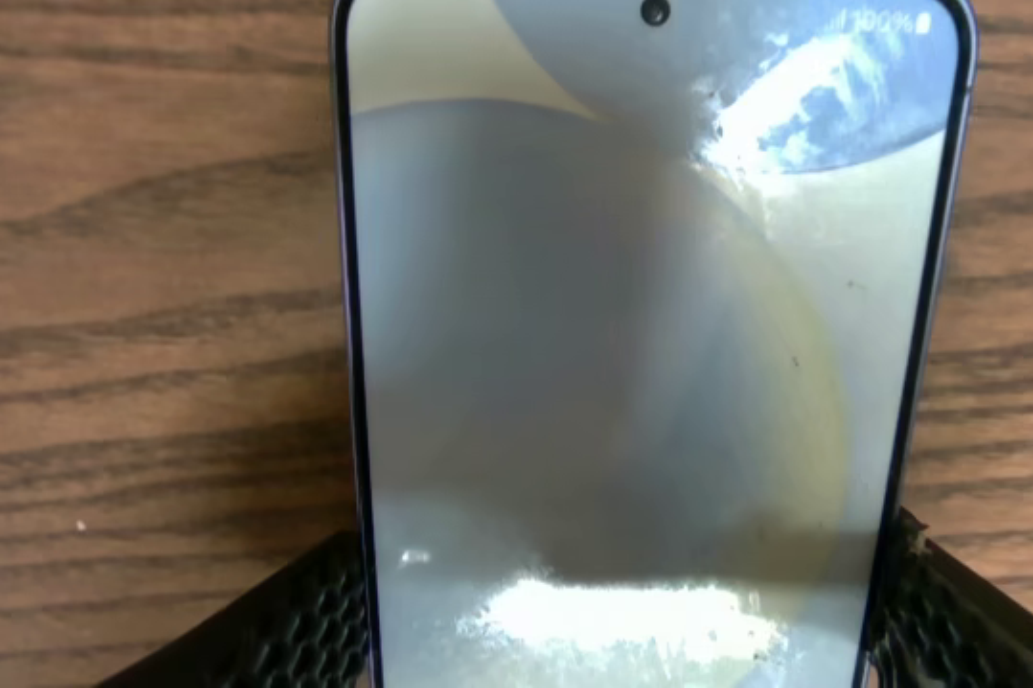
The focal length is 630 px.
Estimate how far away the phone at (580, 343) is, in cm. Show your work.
Real size ≈ 7.4 cm
Opposite edges: (349, 343), (924, 343)
Apparent size = 924 − 349 = 575 px
Distance from the camera = focal length × real size ÷ apparent size = 630 × 7.4 ÷ 575 = 8.1 cm
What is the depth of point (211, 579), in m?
0.098
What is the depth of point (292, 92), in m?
0.080
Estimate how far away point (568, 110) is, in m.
0.072
